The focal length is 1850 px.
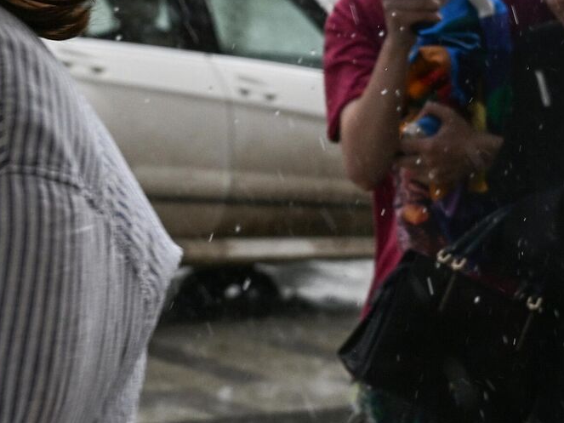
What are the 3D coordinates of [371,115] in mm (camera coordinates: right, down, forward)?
(170, -183, 3531)

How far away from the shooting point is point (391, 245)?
367 cm

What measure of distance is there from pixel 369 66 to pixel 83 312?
2.36 m

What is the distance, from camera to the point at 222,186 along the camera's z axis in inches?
341

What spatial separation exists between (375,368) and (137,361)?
1621 mm

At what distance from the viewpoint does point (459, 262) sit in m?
3.18

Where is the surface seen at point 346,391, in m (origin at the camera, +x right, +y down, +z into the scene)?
(0.26, 0.74, 7.67)

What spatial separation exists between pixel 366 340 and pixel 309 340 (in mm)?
5457

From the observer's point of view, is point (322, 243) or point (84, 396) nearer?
point (84, 396)

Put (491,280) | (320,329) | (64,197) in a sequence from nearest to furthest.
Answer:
(64,197) < (491,280) < (320,329)

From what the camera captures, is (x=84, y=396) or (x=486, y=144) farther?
(x=486, y=144)

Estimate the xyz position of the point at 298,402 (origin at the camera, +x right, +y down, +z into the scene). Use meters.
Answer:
(0.06, 0.75, 7.31)

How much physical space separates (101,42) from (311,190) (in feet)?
4.36

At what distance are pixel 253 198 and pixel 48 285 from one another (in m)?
7.37

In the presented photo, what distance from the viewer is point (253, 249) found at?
8.86 metres

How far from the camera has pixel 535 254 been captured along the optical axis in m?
3.06

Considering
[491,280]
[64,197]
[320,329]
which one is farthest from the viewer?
[320,329]

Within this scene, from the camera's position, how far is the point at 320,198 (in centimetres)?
912

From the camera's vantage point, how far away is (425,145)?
11.3ft

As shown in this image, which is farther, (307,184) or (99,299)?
(307,184)

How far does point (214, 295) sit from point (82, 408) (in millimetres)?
7985

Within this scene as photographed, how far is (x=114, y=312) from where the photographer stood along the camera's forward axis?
5.05 feet

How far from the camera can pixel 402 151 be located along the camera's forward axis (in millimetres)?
3504
